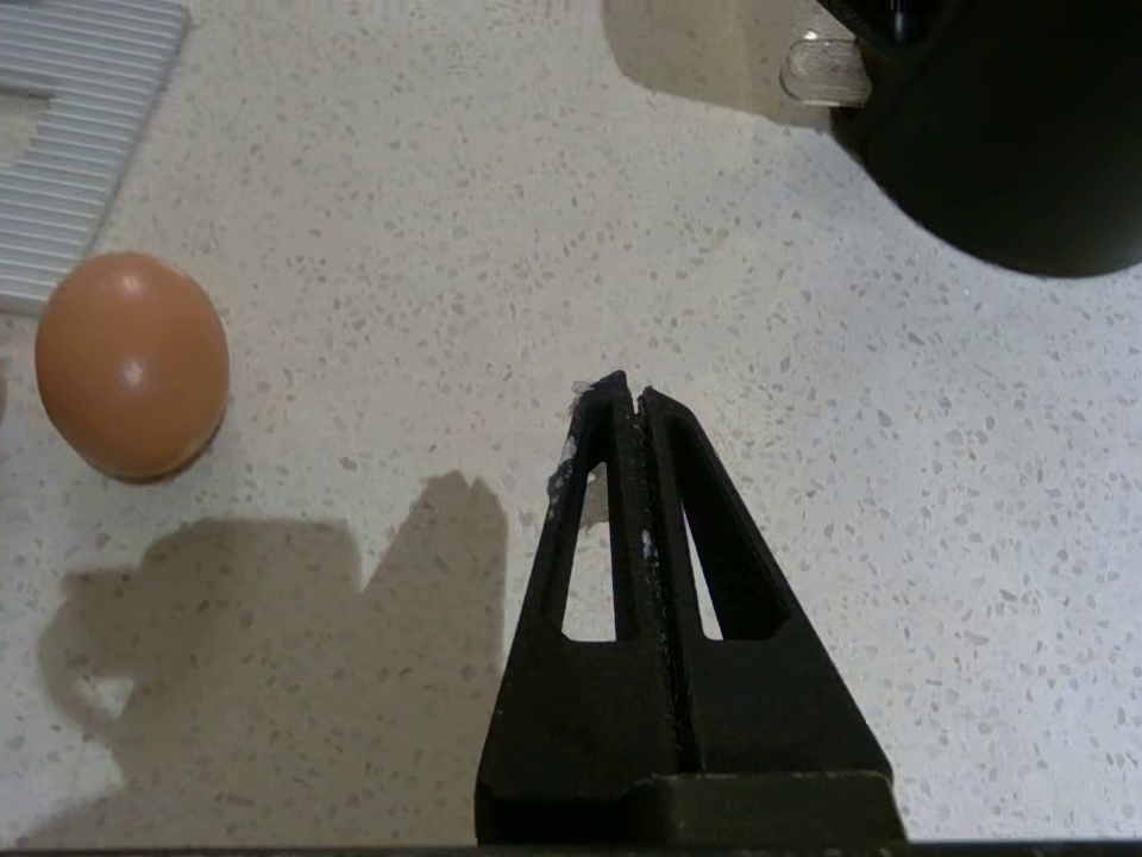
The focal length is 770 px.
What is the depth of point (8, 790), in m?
0.185
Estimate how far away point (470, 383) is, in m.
0.228
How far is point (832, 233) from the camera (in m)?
0.256
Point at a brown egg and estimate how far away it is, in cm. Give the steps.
Position in the image: (130, 352)
Opposite edges: (132, 252), (132, 479)
Span in the image = 479 - 252 = 227 px
Actual span ≈ 5.2 cm
Distance = focal length * actual span / span in the image = 770 * 5.2 / 227 = 17.6 cm
